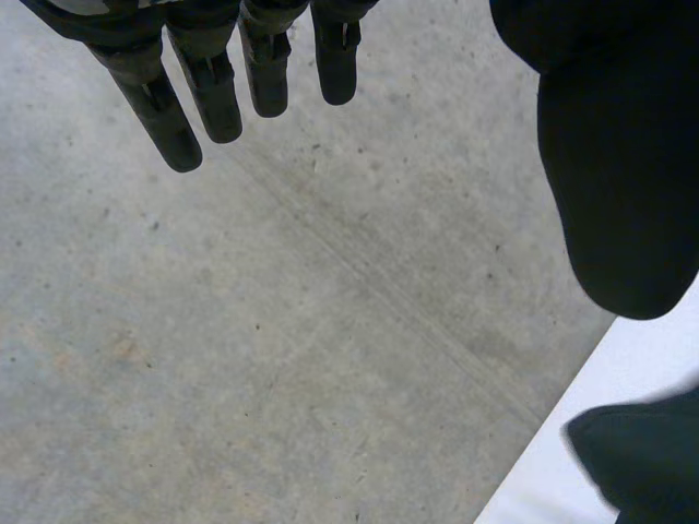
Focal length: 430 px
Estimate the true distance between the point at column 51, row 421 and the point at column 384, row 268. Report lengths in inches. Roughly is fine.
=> I get 15 inches.
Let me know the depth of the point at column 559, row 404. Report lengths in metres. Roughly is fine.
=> 0.49 metres from the camera.
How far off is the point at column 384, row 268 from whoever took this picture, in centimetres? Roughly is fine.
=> Depth: 52 centimetres.
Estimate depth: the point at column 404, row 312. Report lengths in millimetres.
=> Looks like 506 millimetres.
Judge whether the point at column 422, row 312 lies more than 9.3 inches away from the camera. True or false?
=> True
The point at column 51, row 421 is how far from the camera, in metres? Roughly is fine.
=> It's roughly 0.44 metres from the lens.
